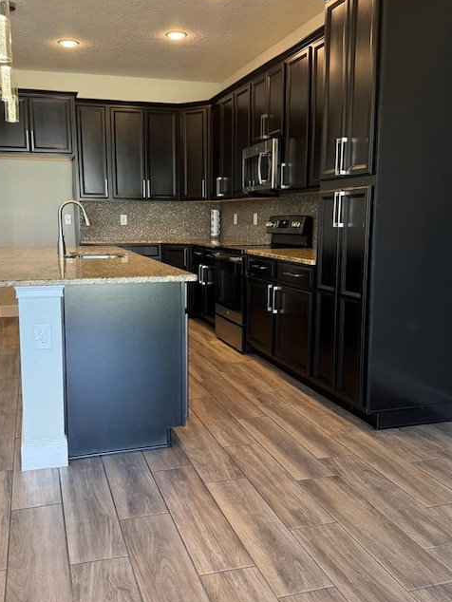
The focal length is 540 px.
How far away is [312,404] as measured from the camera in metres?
3.38

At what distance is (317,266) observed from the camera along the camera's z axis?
3.35 meters

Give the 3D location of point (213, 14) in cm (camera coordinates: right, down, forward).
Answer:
(-10, -224, 422)

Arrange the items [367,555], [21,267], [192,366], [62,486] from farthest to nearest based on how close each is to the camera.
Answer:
[192,366], [21,267], [62,486], [367,555]

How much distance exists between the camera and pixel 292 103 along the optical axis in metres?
4.11

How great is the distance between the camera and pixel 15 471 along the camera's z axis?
7.94ft

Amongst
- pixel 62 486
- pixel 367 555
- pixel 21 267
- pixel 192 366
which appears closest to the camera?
pixel 367 555

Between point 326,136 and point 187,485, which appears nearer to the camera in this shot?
point 187,485

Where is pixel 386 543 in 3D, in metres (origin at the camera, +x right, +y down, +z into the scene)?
(0.57, 0.86, 1.93)

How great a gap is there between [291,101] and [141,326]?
2.44 meters

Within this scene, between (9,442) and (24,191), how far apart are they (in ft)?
12.5

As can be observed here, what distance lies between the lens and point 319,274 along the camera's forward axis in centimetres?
333

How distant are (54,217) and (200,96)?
231 cm

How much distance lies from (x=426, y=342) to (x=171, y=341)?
4.63 feet

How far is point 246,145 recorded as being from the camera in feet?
16.7

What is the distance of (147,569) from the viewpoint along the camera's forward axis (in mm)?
1752

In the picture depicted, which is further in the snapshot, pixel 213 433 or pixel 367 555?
pixel 213 433

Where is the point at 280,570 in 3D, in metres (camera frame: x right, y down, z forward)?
(0.18, 0.89, 1.77)

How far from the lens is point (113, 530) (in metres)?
1.97

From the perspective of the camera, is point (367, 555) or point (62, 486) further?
point (62, 486)

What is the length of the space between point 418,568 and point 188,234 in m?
5.16

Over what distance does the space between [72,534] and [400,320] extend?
1.93 m

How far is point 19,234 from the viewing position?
583cm
